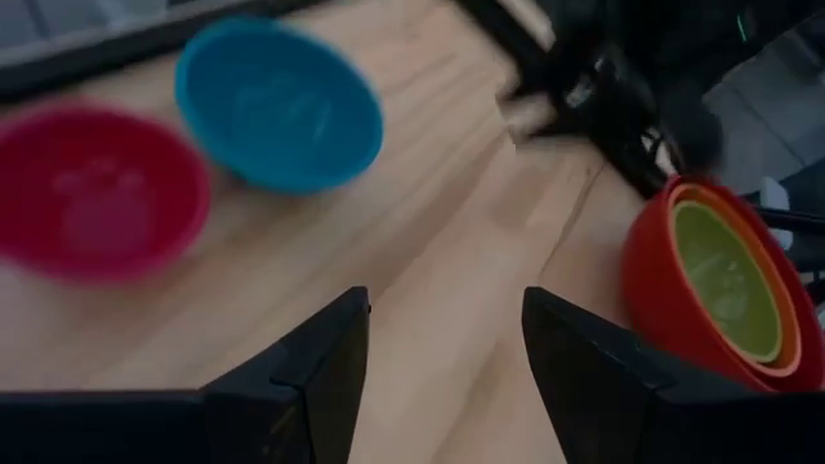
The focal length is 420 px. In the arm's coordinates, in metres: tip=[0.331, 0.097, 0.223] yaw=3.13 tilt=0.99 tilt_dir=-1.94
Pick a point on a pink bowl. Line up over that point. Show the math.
Pink bowl: at (96, 193)
Going straight down, the gripper lands at: (273, 420)
Offset right in the image ≈ -0.144 m
Offset up in the image ≈ 0.129 m
Image right, in the arm's axes = (cos(yaw), sin(yaw)) = (cos(3.13), sin(3.13)) = (-1.000, 0.012)
Image up, in the arm's axes = (-sin(yaw), cos(yaw)) = (-0.012, -1.000)
Move = offset right × image right + offset up × image up = -0.144 × (-1.000, 0.012) + 0.129 × (-0.012, -1.000) = (0.142, -0.131) m
Target = tip + move = (0.331, 0.097) + (0.142, -0.131) = (0.473, -0.034) m
Length of the move = √(0.142² + (-0.131)²) = 0.193 m
Lined up to begin with (within 0.02 m)? 0.193 ≥ 0.02, so no
